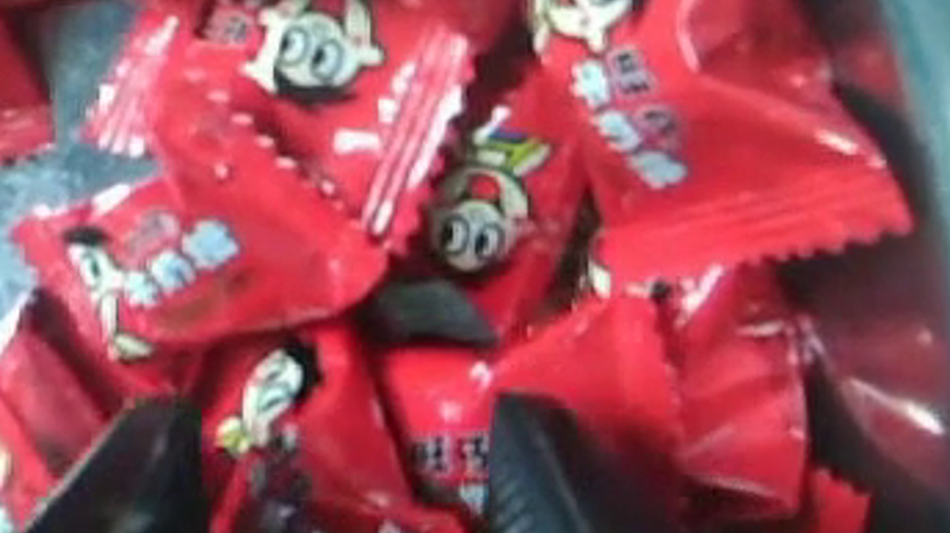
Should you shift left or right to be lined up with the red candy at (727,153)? right
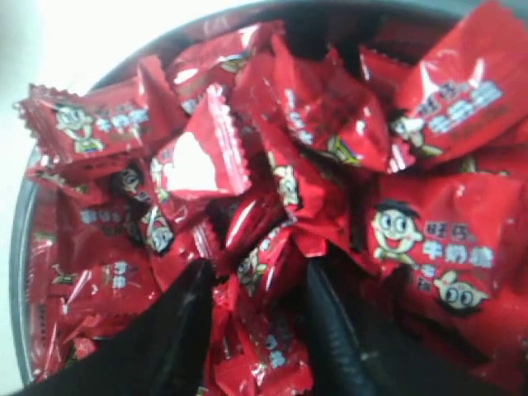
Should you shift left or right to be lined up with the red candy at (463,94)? right
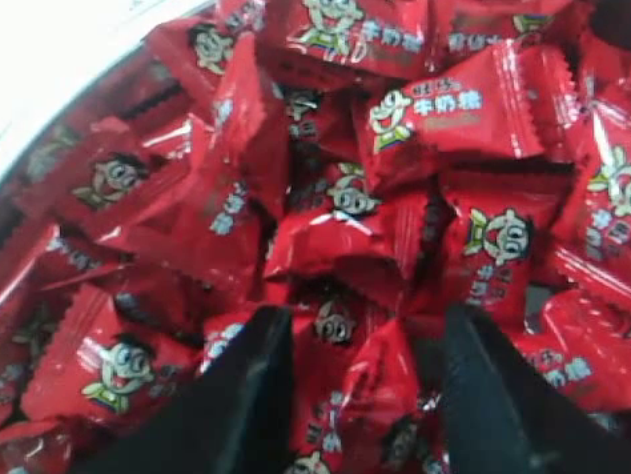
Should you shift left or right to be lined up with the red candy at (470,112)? right
